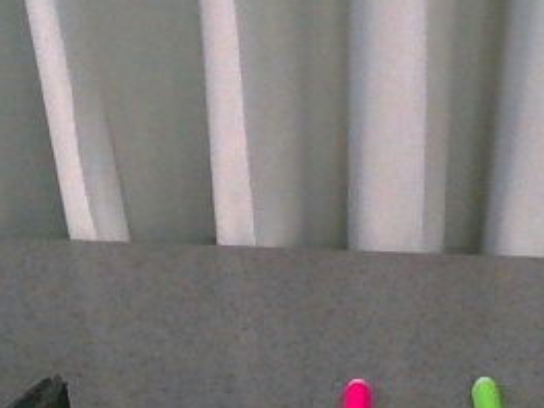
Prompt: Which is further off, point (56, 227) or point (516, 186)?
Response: Point (56, 227) is further away.

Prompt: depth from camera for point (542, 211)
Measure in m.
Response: About 0.62 meters.

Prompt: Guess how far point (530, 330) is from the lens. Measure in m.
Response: Somewhere near 0.56 meters.

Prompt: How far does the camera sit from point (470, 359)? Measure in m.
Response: It's 0.53 meters away.

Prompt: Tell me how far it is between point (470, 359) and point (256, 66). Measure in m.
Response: approx 0.25 meters

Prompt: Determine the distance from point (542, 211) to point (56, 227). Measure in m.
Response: That's roughly 0.42 meters.

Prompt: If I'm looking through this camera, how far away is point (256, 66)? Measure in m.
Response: That's 0.59 meters.

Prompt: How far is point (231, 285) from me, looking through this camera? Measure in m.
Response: I'd say 0.62 meters.

